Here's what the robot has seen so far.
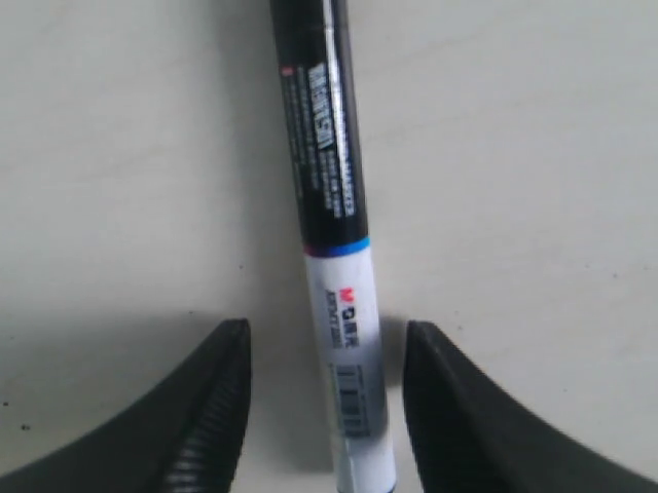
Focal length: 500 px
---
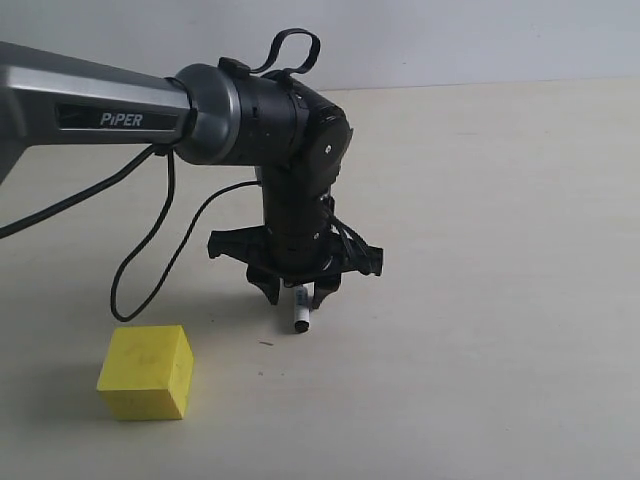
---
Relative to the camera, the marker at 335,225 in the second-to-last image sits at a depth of 99 millimeters.
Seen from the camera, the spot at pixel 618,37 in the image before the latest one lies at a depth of 101 millimeters.
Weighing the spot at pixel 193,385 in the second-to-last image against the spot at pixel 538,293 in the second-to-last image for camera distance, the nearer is the spot at pixel 193,385 in the second-to-last image.
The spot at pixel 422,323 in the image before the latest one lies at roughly 115 millimeters from the camera.
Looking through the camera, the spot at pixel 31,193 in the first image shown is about 119 millimeters away.
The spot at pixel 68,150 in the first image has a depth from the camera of 115 millimeters.
